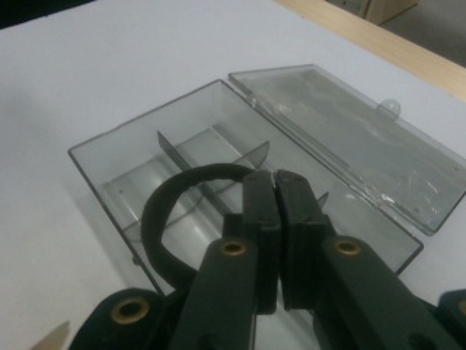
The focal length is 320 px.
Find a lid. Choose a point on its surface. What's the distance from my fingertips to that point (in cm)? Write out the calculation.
Where the fingertips would meet: at (269, 193), depth ~ 11.2 cm
Lid: at (357, 142), depth ~ 27.3 cm
Forward = object depth - fingertip depth = 27.3 - 11.2 = 16.1 cm
Right of the fingertips ~ 8.9 cm
Down from the fingertips ~ -3.5 cm
Straight-line distance = sqrt(forward**2 + right**2 + down**2) = sqrt(16.1**2 + 8.9**2 + (-3.5)**2) = 18.7 cm
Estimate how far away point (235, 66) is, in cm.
33.6
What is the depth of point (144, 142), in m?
0.238
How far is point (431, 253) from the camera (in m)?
0.215
